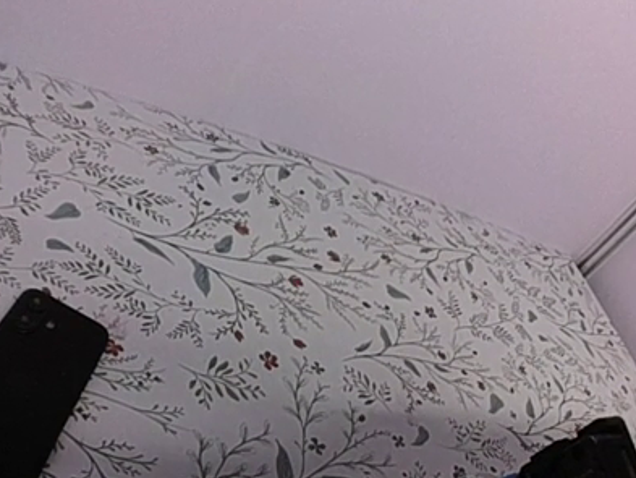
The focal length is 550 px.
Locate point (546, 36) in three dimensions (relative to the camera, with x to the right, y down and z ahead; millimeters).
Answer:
(294, -269, 648)

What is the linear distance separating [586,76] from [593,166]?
7.43 inches

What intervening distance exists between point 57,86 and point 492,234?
663mm

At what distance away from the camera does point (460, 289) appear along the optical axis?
2.207 feet

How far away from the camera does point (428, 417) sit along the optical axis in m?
0.480

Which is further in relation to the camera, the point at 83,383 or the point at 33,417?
the point at 83,383

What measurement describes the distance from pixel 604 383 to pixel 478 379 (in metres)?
0.297

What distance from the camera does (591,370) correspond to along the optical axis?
716 mm

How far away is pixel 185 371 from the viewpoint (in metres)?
0.384

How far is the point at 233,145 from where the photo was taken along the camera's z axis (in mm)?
636

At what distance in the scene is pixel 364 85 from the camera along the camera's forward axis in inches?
25.76

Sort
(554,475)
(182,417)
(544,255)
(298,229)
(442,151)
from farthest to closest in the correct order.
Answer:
1. (544,255)
2. (442,151)
3. (298,229)
4. (182,417)
5. (554,475)

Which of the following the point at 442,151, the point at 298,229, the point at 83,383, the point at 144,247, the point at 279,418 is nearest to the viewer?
the point at 83,383

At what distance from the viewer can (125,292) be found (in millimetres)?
406

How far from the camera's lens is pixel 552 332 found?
727mm

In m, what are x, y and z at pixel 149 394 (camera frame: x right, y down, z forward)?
(-0.116, 0.104, 0.355)

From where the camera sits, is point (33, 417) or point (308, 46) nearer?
point (33, 417)

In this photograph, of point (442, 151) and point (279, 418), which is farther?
point (442, 151)

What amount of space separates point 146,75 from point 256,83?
0.416ft

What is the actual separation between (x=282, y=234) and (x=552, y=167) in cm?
49.6

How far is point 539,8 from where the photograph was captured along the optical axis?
2.025ft

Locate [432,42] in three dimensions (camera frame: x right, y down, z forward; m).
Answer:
(0.136, -0.237, 0.628)

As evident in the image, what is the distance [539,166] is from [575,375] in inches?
12.91
